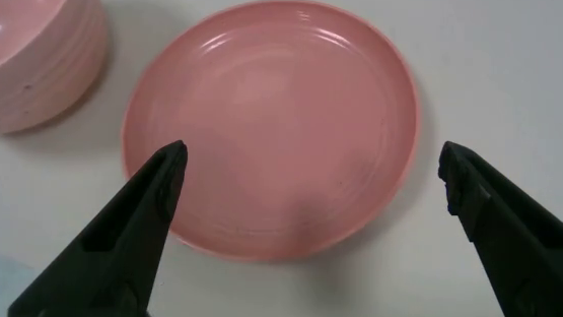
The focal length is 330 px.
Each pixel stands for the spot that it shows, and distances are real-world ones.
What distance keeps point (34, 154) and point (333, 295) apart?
8.11 inches

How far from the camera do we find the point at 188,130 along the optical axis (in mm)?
208

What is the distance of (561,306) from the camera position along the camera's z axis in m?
0.063

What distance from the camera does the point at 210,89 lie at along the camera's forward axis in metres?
0.217

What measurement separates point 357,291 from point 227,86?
144 mm

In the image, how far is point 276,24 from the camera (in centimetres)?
22.1

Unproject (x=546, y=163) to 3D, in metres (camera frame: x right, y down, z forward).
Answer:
(0.138, 0.002, 0.166)

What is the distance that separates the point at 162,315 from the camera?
0.167m

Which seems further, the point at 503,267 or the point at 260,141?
the point at 260,141

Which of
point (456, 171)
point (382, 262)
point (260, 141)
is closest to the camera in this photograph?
point (456, 171)

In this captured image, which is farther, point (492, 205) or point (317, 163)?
point (317, 163)

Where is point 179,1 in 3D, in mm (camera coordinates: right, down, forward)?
(-79, -121, 256)

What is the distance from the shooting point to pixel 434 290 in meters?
0.152

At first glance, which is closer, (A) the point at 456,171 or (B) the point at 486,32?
(A) the point at 456,171

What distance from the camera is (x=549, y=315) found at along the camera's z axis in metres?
0.066

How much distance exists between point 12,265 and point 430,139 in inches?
9.69

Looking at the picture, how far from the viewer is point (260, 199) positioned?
0.600 feet

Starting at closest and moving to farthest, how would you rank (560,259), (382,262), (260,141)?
(560,259) → (382,262) → (260,141)

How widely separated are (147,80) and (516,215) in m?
0.206

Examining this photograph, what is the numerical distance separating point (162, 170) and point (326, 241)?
8.8 centimetres

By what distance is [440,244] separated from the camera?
0.521 feet

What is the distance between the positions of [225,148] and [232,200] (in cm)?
3.3

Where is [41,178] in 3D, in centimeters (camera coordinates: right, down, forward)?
(-15.1, 1.2, 21.0)
